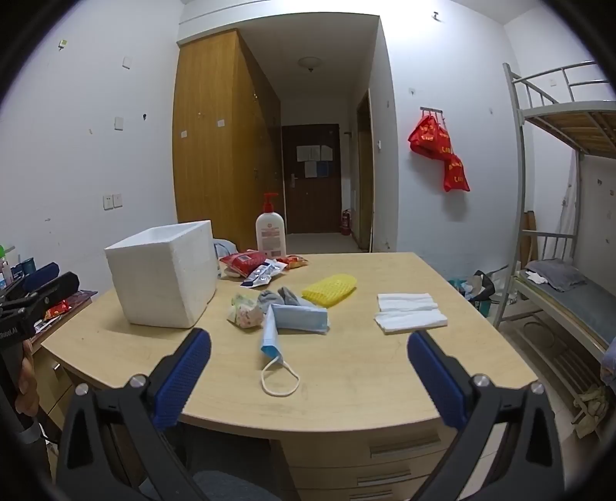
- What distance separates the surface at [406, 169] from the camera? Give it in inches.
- 60.9 inches
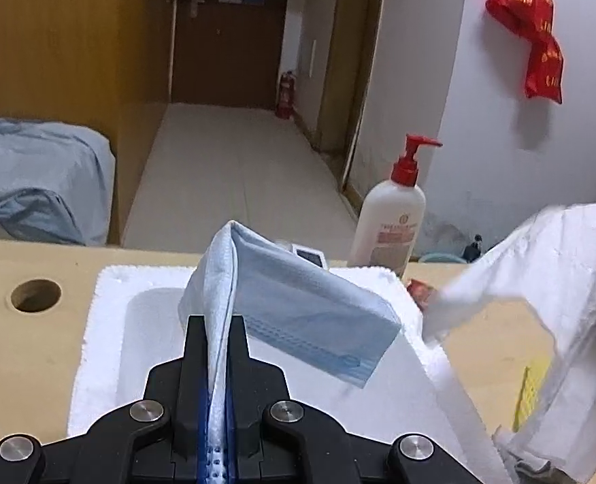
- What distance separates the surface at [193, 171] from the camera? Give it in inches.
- 99.9 inches
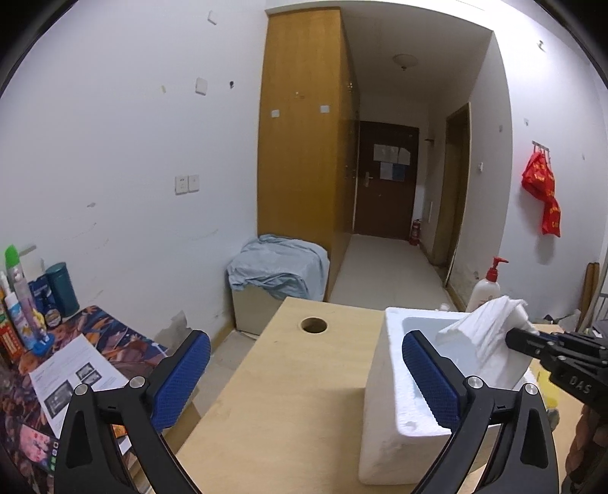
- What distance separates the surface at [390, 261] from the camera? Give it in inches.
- 117.2 inches
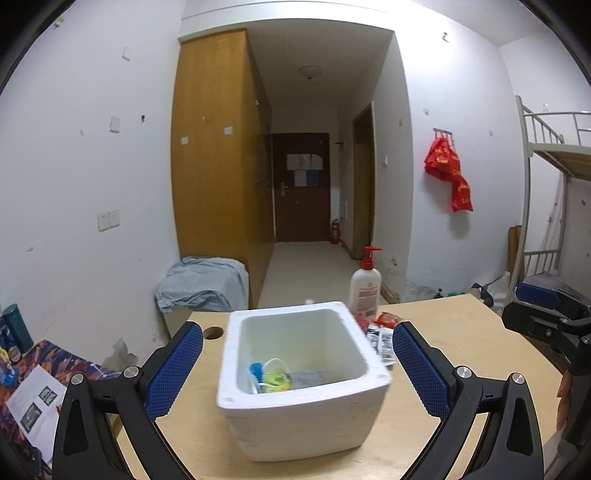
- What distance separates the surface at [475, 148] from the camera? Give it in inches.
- 53.6 inches
